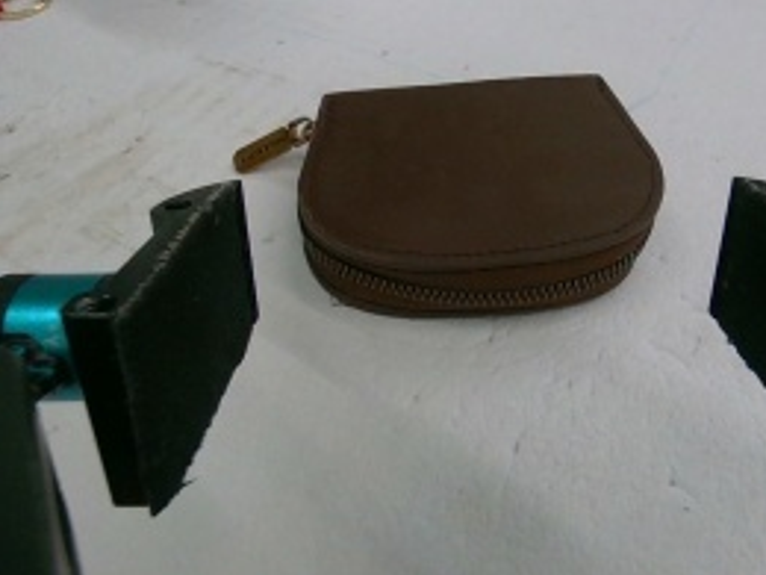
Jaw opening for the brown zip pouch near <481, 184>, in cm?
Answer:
10.2 centimeters
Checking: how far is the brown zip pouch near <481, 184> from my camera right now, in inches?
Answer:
7.2 inches
